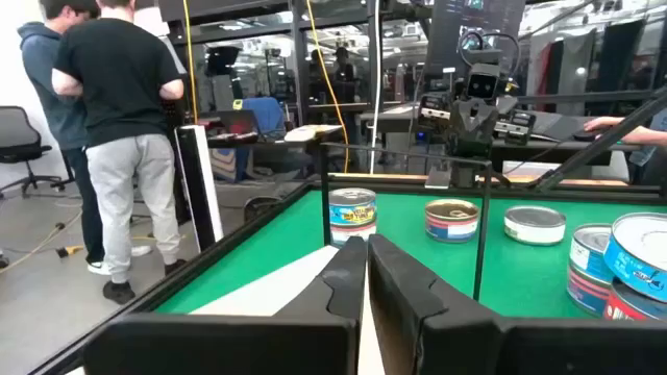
In the wrist cam, what up/down offset separates the end effector's pointing axis from the blue-labelled can at [636, 254]? (Unit: cm) Leave out the unit. Positive means up. -9.1
Would a 62 cm advance of the TCP along its approach vector fall short of the teal-banded tin at [352, 207]? No.
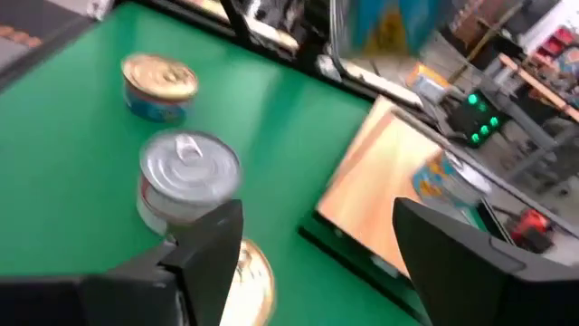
Would a 20 cm advance of the TCP along its approach vector fall short of the tin at [190, 179]? No.
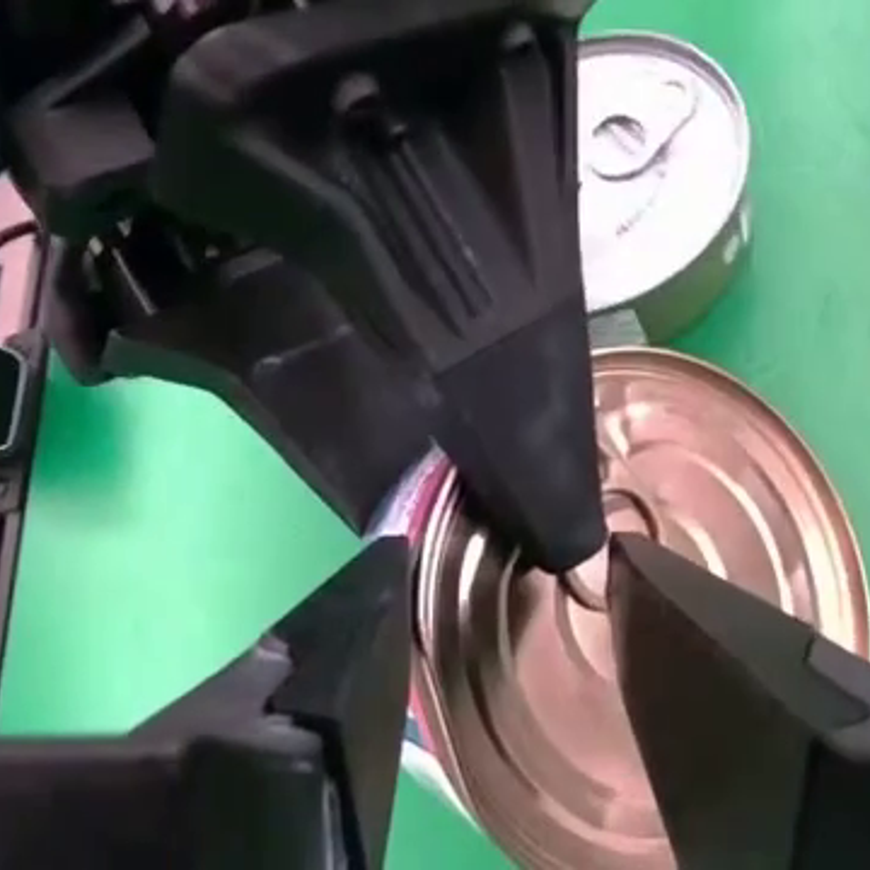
Would a 6 cm advance of the TCP along its approach vector fall short of the tin at [660, 105]? Yes.
